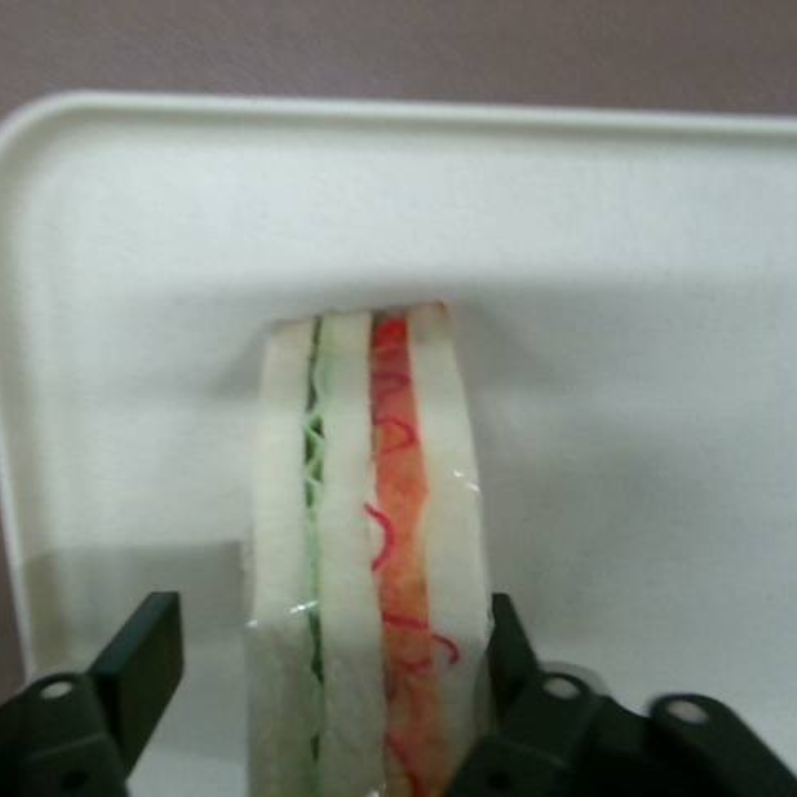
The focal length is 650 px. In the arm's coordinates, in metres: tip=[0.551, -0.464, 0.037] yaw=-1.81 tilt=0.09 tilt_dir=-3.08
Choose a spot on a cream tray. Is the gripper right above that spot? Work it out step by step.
Cream tray: at (676, 332)
Going straight down, the gripper lands at: (333, 613)
Error right in the picture ≈ 0.096 m
Error up in the picture ≈ 0.066 m
Picture right, in the arm's axes = (cos(yaw), sin(yaw)) = (cos(-1.81), sin(-1.81)) = (-0.237, -0.972)
Picture up, in the arm's axes = (-sin(yaw), cos(yaw)) = (0.972, -0.237)
Move = error right × picture right + error up × picture up = 0.096 × (-0.237, -0.972) + 0.066 × (0.972, -0.237) = (0.041, -0.109) m
Target = tip + move = (0.551, -0.464) + (0.041, -0.109) = (0.592, -0.573) m
Length of the move = √(0.041² + (-0.109)²) = 0.116 m
Lined up (within 0.02 m)? 0.116 ≥ 0.02, so no
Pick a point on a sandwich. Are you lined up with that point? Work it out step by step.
Sandwich: at (369, 532)
Going straight down, the gripper lands at: (333, 613)
Error right in the picture ≈ 0.009 m
Error up in the picture ≈ 0.032 m
Picture right, in the arm's axes = (cos(yaw), sin(yaw)) = (cos(-1.81), sin(-1.81)) = (-0.237, -0.972)
Picture up, in the arm's axes = (-sin(yaw), cos(yaw)) = (0.972, -0.237)
Move = error right × picture right + error up × picture up = 0.009 × (-0.237, -0.972) + 0.032 × (0.972, -0.237) = (0.029, -0.016) m
Target = tip + move = (0.551, -0.464) + (0.029, -0.016) = (0.580, -0.480) m
Length of the move = √(0.029² + (-0.016)²) = 0.033 m
Lined up (within 0.02 m)? 0.033 ≥ 0.02, so no
